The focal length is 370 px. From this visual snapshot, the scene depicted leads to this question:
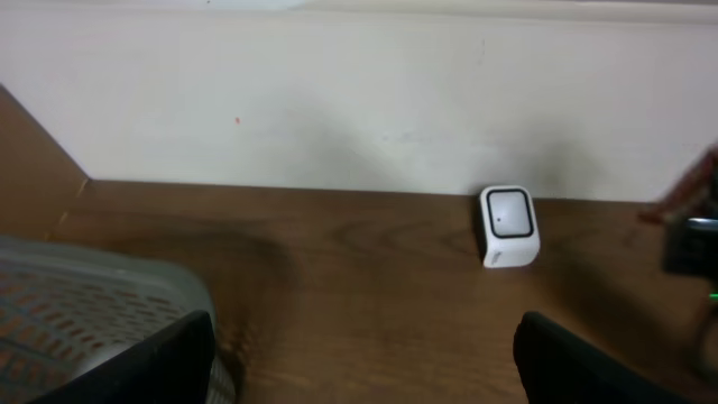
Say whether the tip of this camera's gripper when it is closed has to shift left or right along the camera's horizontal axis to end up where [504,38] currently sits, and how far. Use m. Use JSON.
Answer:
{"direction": "right", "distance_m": 0.181}

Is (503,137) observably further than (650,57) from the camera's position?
Yes

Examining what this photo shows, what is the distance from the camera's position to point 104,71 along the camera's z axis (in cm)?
53.5

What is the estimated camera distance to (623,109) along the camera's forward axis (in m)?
0.538

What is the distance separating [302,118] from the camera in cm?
58.7

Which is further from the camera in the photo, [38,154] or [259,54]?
[38,154]

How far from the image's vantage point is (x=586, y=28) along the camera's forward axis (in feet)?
1.439

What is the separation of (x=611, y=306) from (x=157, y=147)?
2.751ft

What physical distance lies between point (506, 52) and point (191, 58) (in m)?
0.430

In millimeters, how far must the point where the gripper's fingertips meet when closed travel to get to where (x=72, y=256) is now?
341

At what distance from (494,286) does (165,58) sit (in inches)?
24.37

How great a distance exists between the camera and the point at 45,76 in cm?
55.0

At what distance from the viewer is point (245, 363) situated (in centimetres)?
54.2

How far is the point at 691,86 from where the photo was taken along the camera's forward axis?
1.635 feet

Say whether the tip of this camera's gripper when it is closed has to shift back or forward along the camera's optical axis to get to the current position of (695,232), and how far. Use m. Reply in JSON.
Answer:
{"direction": "forward", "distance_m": 0.177}

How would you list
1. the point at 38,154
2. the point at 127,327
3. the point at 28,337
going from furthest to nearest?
the point at 38,154 > the point at 28,337 > the point at 127,327

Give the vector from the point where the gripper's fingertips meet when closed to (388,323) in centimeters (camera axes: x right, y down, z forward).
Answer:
(4.5, 16.0, 48.4)

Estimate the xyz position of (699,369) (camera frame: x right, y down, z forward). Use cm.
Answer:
(50.8, 25.2, 54.3)

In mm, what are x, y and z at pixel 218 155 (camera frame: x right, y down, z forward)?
(-265, -86, 673)

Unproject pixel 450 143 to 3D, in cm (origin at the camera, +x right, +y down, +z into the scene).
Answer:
(15.0, -9.9, 61.5)

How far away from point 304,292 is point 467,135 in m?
0.374

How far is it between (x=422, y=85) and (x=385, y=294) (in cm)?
33.5

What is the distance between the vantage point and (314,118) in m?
0.586

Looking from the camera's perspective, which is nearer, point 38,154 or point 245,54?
point 245,54

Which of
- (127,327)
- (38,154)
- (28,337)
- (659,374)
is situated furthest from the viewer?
(38,154)

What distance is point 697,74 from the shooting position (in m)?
0.483

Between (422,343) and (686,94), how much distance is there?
0.522m
